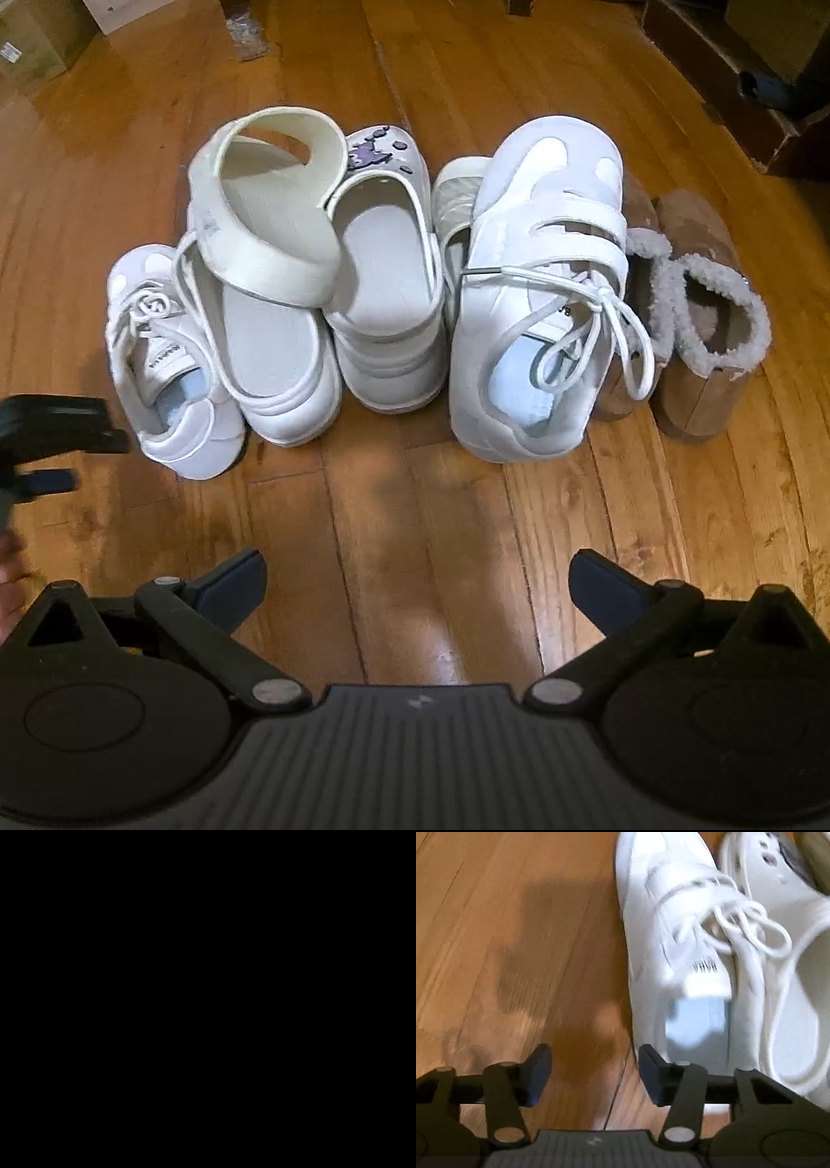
Q: Check whether the distance from the camera to the surface at 639,1112 is below 230 mm.
A: Yep.
Q: Estimate the distance from the camera to the surface at 630,1102. In mm, please.
A: 176 mm.
Q: Give me the range from the camera to the surface at 426,991. In mm, please.
A: 160 mm.
Q: If I drew a straight line from the surface at 745,920 to the surface at 494,1043, how long would it be (mm)?
A: 167 mm.
Q: how much farther is the surface at 458,944 compared to the surface at 752,1090
In mm, please.
A: 91 mm.
Q: Estimate the distance from the camera to the surface at 494,1043. In mm, please.
A: 166 mm.
